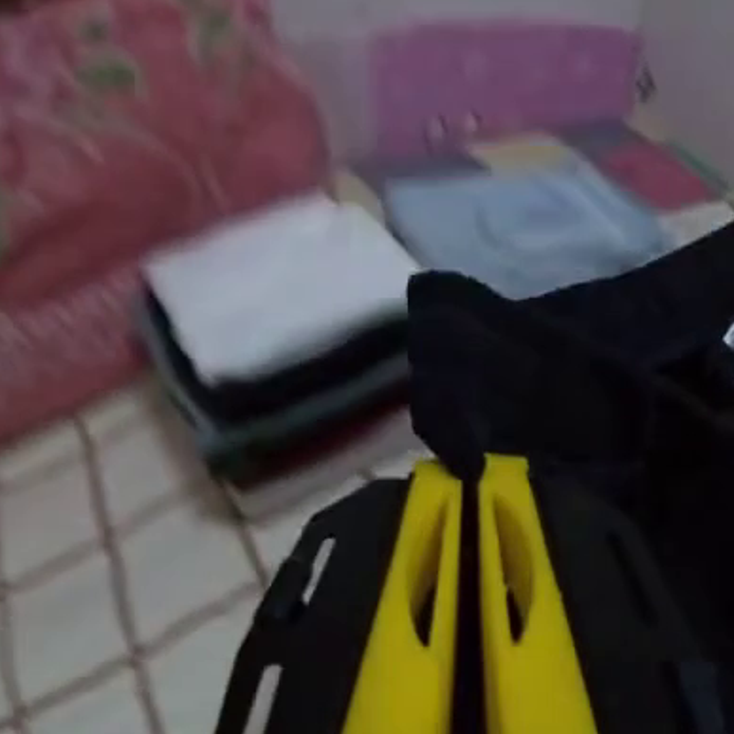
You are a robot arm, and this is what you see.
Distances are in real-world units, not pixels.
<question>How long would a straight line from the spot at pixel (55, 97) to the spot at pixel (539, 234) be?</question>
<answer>~871 mm</answer>
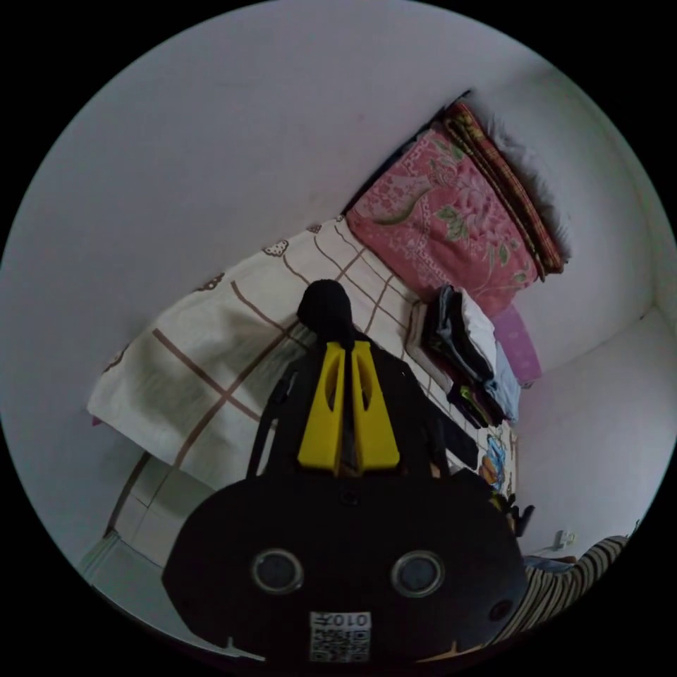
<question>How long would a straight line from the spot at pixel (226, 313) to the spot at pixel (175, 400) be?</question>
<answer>~264 mm</answer>
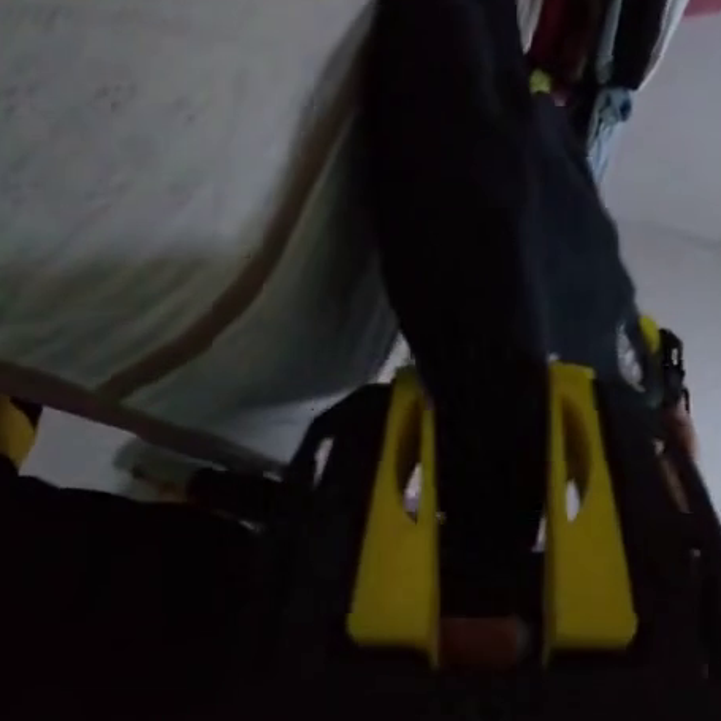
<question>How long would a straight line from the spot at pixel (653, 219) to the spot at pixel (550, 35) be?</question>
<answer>~2511 mm</answer>
